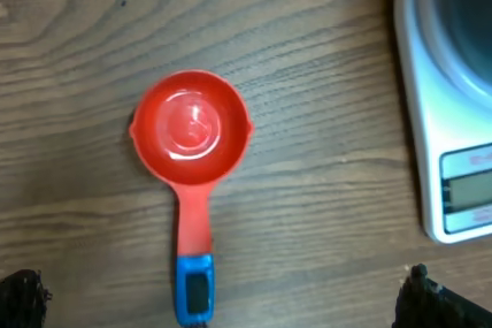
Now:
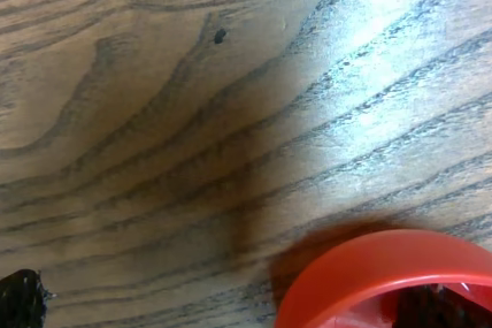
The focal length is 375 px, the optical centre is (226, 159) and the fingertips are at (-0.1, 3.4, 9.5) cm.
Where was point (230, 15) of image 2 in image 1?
out of view
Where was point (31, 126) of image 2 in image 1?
[28, 33]
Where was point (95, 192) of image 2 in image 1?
[58, 66]
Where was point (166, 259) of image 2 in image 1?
[90, 101]
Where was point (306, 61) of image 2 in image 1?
[159, 17]
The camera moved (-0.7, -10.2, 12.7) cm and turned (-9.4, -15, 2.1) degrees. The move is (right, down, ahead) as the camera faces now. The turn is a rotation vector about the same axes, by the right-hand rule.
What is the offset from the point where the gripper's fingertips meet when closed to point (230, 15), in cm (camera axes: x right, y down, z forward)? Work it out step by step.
Match in image 1: out of view, so can't triangulate
Depth ≈ 9.7 cm
Right of the camera = (x − centre x) × depth / focal length = (230 − 226) × 9.7 / 375 = 0.1 cm
Down from the camera = (y − centre y) × depth / focal length = (15 − 159) × 9.7 / 375 = -3.7 cm
Offset = (right, down, depth) − fingertips = (0.1, -3.7, 9.7) − (-0.1, 3.4, 9.5) = (0.2, -7.1, 0.2) cm
If I closed now, would that point be between the fingertips? no
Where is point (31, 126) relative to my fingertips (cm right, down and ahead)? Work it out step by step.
Match in image 1: (28, 33)
Lens distortion: small
Corrected for the turn = (28, 33) rotated by (9.4, 15, -2.1) degrees = (127, -18)
Parallax in y = -18 − 126 = -144 px
Pixels from centre = -18 − 159 = -177 px
Depth = (focal length × move down − pixels from centre × move ahead) / parallax = (375 × (-10.2) − (-177) × 12.7) / (-144) = (-3825 − (-2247.9)) / (-144) = -1577.1 / (-144) = 11.0 cm
Right of the camera = (x − centre x) × depth / focal length = (31 − 226) × 11.0 / 375 = -5.7 cm
Down from the camera = (y − centre y) × depth / focal length = (126 − 159) × 11.0 / 375 = -1.0 cm
Offset = (right, down, depth) − fingertips = (-5.7, -1.0, 11.0) − (-0.1, 3.4, 9.5) = (-5.6, -4.4, 1.5) cm
If I closed now, would that point be between the fingertips? no
